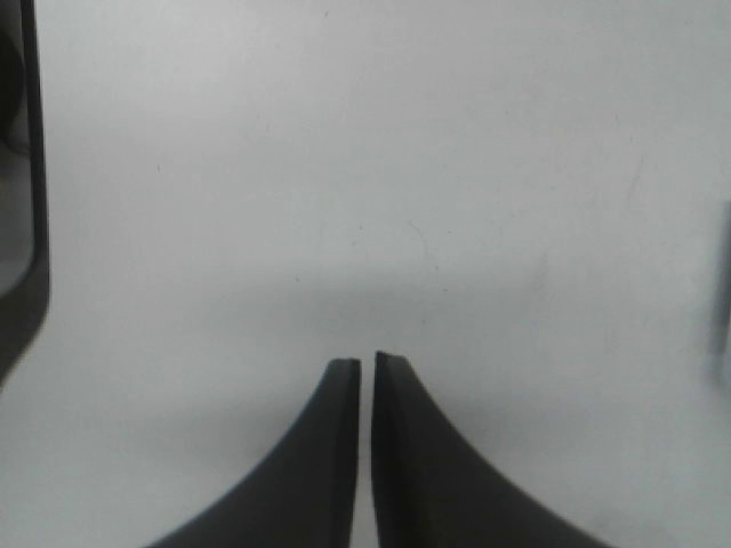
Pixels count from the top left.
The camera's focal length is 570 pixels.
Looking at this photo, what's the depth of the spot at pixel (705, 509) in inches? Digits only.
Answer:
12.4
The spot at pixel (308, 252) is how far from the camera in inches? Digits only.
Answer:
10.2
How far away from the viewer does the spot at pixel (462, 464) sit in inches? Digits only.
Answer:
3.1
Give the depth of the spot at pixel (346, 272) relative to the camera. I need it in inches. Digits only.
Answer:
10.4
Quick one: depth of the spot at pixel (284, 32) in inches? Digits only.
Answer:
9.6
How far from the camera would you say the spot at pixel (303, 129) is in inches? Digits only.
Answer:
9.9
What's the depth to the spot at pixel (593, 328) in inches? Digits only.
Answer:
11.3
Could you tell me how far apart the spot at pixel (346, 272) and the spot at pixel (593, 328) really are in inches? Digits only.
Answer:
5.0
